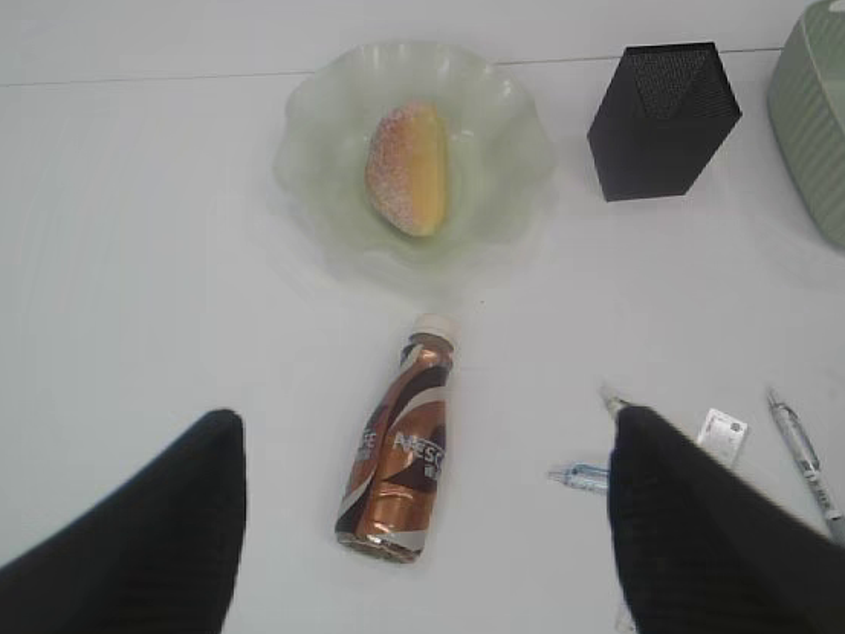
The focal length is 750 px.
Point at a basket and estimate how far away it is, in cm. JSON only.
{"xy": [818, 83], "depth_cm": 59.4}
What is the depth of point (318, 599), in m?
0.490
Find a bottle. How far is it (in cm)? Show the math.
Pixel: (390, 494)
Edges: (375, 554), (431, 315)
Apparent span = √((431 - 375)² + (554 - 315)²) = 245 px
Physical span ≈ 16.5 cm
Depth = focal length × physical span / apparent span = 750 × 16.5 / 245 = 50.5 cm
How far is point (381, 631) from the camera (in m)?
0.484
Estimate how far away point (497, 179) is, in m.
0.626
